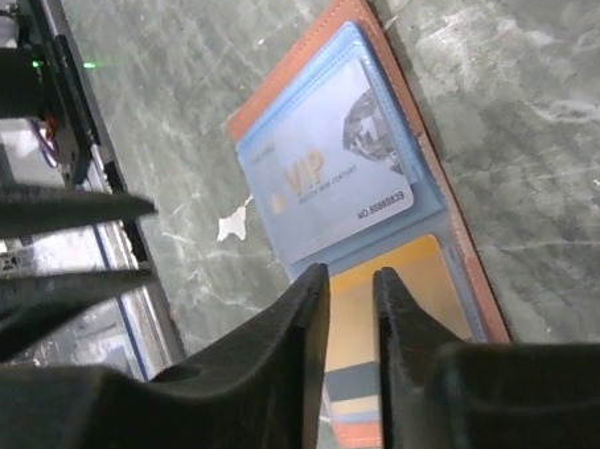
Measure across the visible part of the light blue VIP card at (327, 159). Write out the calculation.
Physical size ≈ 6.8 cm
Edges: (292, 83), (360, 231)
Apparent size = sqrt((360 - 292)^2 + (231 - 83)^2) = 163 px
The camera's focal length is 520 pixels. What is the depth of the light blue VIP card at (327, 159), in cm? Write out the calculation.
Distance from the camera = focal length * physical size / apparent size = 520 * 6.8 / 163 = 21.7 cm
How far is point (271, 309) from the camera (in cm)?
10.9
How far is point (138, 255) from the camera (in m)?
0.403
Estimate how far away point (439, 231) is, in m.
0.175
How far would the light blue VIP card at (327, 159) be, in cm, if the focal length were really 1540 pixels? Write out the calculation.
Distance from the camera = focal length * physical size / apparent size = 1540 * 6.8 / 163 = 64.2 cm
